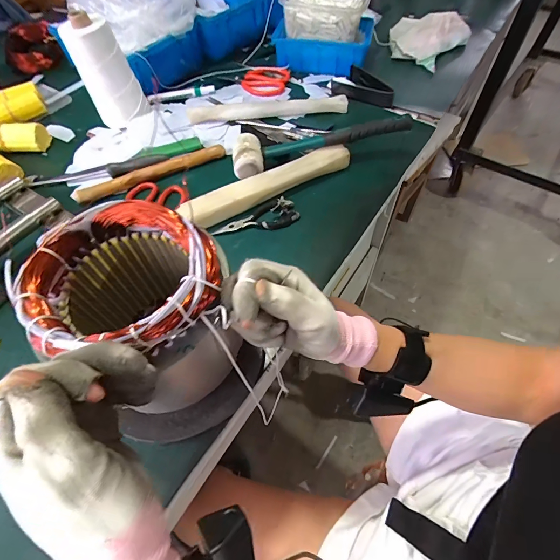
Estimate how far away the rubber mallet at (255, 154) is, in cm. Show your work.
Opposite edges: (234, 169), (411, 116)
Real size parallel to the image plane ≈ 30.7 cm
Apparent size = √((411 − 234)² + (169 − 116)²) = 185 px
Focal length ≈ 330 px
Depth = focal length × real size / apparent size = 330 × 30.7 / 185 = 54.8 cm
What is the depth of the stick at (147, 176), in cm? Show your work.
Opposite edges: (73, 199), (224, 149)
Real size parallel to the image plane ≈ 26.1 cm
Apparent size = √((224 − 73)² + (199 − 149)²) = 159 px
Depth = focal length × real size / apparent size = 330 × 26.1 / 159 = 54.2 cm
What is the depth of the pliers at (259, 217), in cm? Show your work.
Opposite edges: (213, 236), (290, 200)
Real size parallel to the image plane ≈ 12.6 cm
Apparent size = √((290 − 213)² + (236 − 200)²) = 85 px
Depth = focal length × real size / apparent size = 330 × 12.6 / 85 = 48.9 cm
